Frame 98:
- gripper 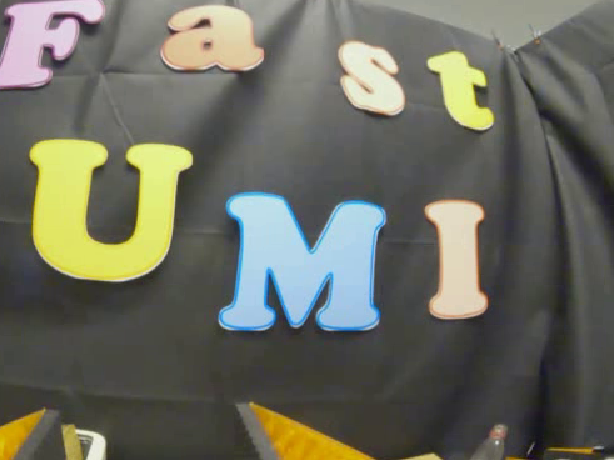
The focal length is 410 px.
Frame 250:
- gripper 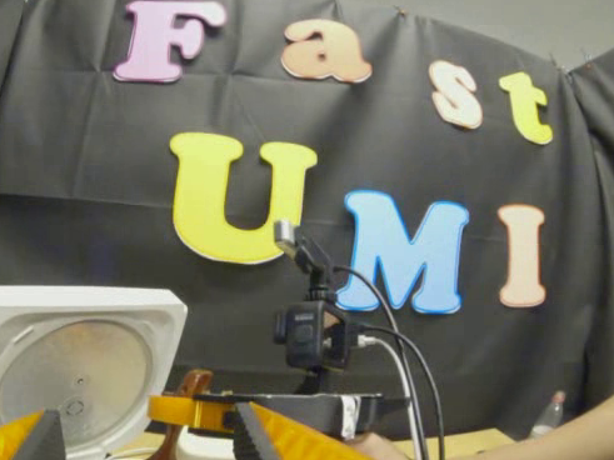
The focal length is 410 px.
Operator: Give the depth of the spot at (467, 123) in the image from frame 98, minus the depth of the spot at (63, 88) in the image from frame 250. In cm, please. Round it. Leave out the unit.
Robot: 17
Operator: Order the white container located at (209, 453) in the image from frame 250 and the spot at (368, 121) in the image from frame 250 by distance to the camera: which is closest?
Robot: white container located at (209, 453) in the image from frame 250
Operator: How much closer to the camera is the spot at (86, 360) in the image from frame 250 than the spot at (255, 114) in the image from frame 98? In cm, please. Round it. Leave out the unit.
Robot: 53
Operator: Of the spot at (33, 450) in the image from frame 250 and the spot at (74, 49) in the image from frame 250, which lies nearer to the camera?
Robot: spot at (33, 450) in the image from frame 250
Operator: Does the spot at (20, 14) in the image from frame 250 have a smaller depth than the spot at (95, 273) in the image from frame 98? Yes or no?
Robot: no
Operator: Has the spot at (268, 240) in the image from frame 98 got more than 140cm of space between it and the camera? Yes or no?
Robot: no
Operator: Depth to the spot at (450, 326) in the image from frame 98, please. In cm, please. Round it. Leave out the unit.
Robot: 94
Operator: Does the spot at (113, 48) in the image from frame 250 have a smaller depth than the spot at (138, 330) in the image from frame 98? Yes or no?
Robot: no
